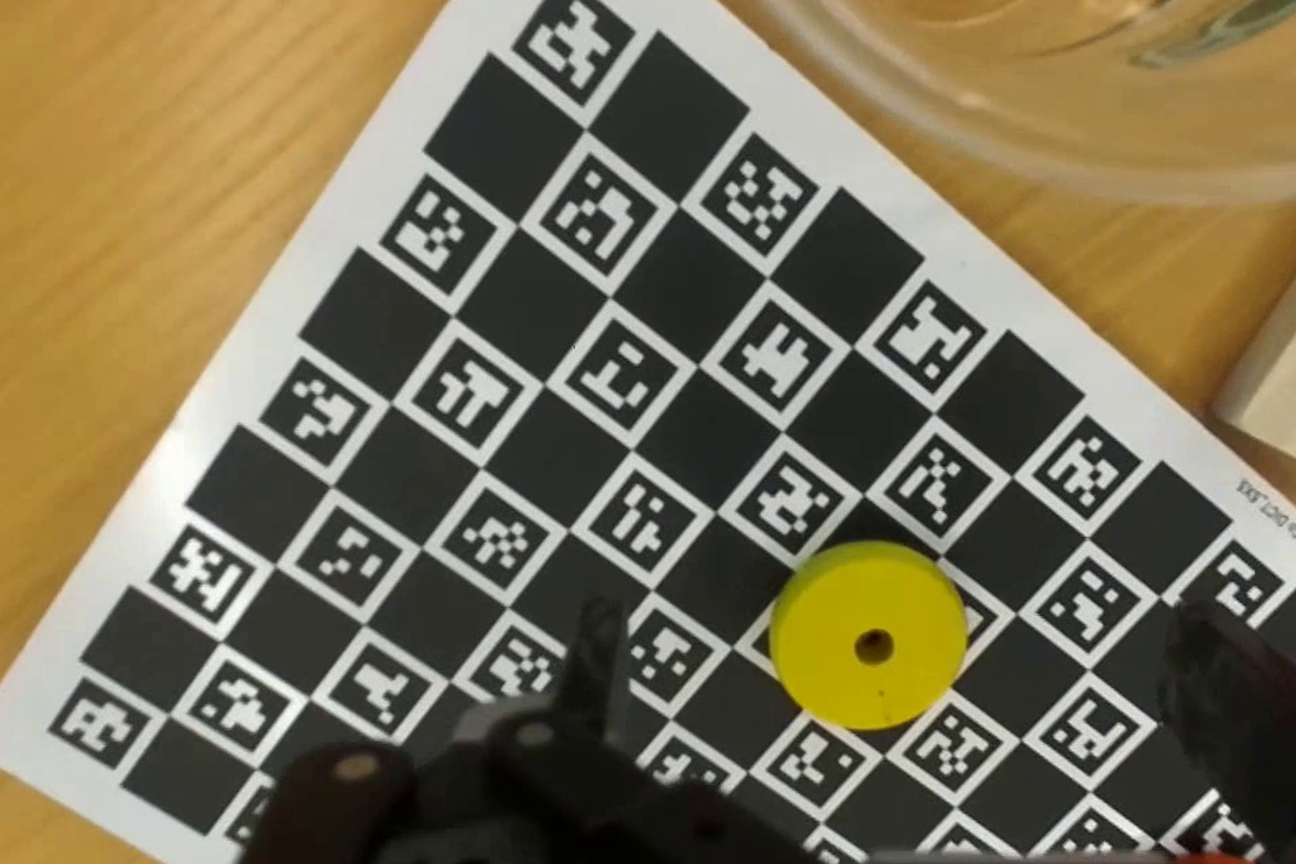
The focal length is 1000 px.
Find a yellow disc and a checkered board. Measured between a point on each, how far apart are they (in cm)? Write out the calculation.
Yellow disc: at (867, 631), depth: about 19.1 cm
Checkered board: at (637, 356), depth: about 18.1 cm
Difference in the image plane: about 6.7 cm
Depth difference = 19.1 - 18.1 = 1.0 cm
Total distance = sqrt(difference in the image plane^2 + depth difference^2) = sqrt(6.7^2 + 1.0^2) = 6.8 cm
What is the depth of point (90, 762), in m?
0.201
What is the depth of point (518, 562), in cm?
19.2
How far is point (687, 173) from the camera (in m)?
0.172
